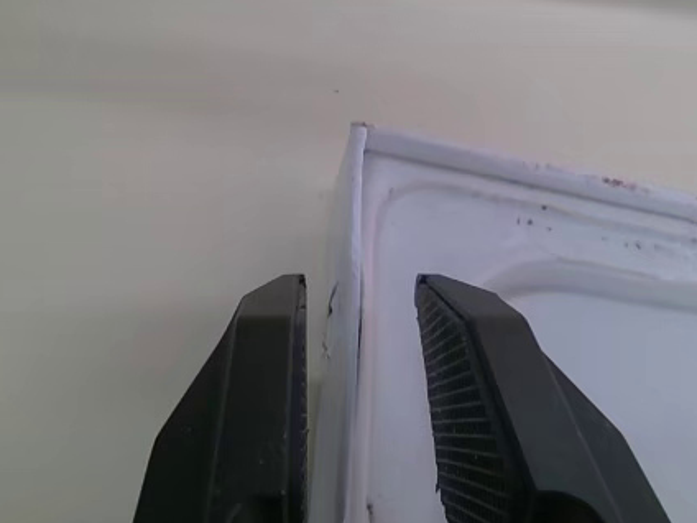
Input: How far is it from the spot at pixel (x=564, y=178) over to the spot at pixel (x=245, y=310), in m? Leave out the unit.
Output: 0.08
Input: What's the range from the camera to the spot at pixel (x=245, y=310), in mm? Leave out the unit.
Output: 80
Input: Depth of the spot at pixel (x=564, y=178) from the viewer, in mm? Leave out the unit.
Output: 133
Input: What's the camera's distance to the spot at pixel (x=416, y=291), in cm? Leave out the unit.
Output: 10
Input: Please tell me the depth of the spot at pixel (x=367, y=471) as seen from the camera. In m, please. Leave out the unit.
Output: 0.10
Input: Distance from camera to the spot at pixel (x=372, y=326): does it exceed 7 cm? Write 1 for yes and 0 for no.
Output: 1
